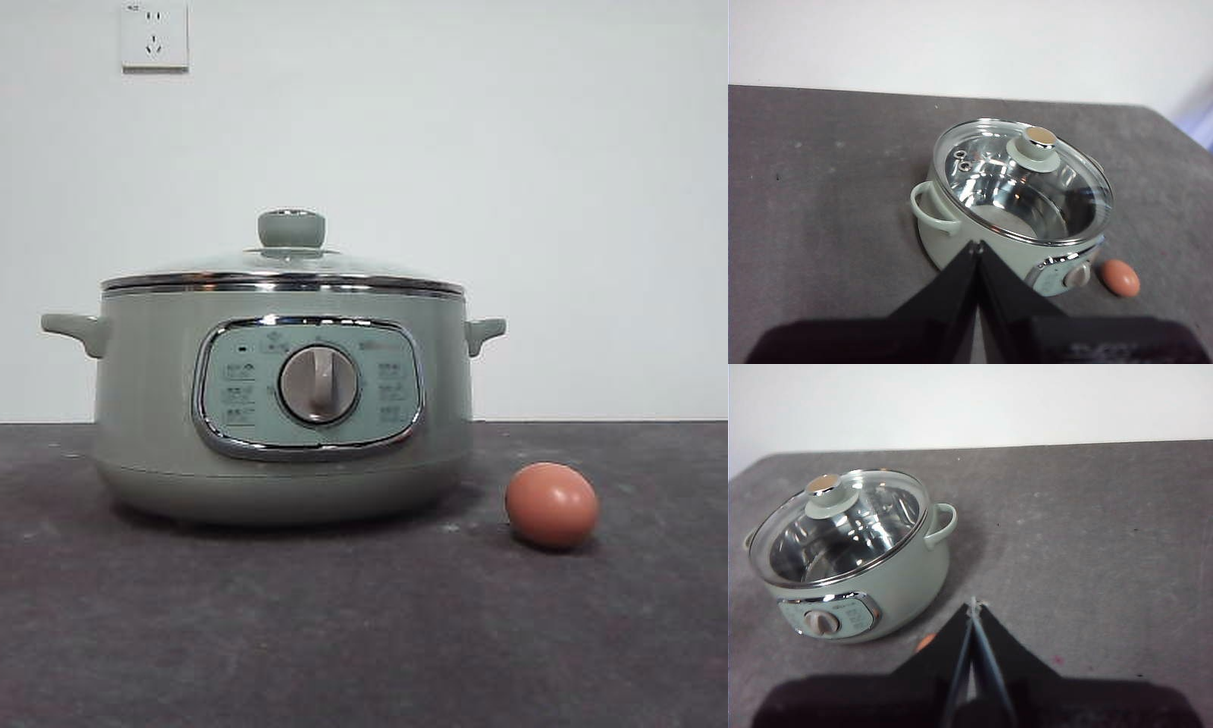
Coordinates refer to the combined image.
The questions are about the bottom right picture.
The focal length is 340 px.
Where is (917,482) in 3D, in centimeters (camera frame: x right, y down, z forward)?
(-8.4, -8.8, 48.4)

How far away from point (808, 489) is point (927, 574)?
0.575 ft

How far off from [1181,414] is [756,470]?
103.7 centimetres

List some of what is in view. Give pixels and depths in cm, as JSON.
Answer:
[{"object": "pot", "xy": [883, 580], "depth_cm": 39.6}]

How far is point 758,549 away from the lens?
44.4 cm

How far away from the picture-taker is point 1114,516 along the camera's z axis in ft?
1.853

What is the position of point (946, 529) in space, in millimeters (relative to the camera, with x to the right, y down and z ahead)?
(-37, -19, 428)

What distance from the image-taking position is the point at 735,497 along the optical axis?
2.768 ft

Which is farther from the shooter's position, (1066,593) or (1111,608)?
(1066,593)

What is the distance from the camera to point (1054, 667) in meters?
0.400

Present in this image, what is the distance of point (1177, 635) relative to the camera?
401 mm

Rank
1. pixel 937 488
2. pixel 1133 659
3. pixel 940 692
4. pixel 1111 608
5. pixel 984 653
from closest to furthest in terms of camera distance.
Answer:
pixel 940 692 < pixel 984 653 < pixel 1133 659 < pixel 1111 608 < pixel 937 488

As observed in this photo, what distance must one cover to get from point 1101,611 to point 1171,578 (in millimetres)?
108

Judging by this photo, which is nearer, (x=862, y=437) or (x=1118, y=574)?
(x=1118, y=574)

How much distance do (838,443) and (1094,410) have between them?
658 mm

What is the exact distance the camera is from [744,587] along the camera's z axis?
595 millimetres

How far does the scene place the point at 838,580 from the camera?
0.374 metres

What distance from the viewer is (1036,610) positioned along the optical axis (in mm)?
460
